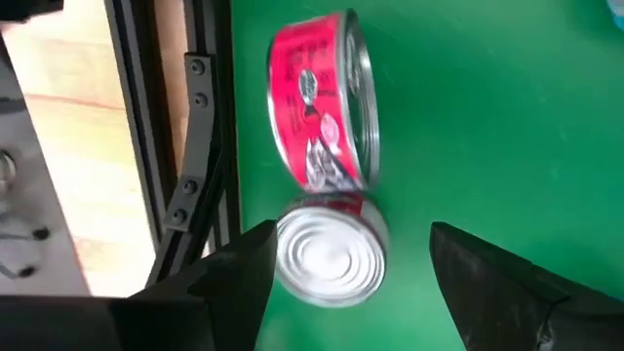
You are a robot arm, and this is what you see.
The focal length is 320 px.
In the wrist view, the vertical jog that puts the tool tip in line with the red-labelled tin at pixel (322, 98) is 43 millimetres up.
To be level with the red-labelled tin at pixel (322, 98), the gripper must still advance 26 millimetres.
Distance from the claw tips to the silver-lidded tin at pixel (332, 228) is estimated at 97 millimetres.
The horizontal offset in the image from the tool tip to the red-labelled tin at pixel (322, 98) is 8 millimetres left.
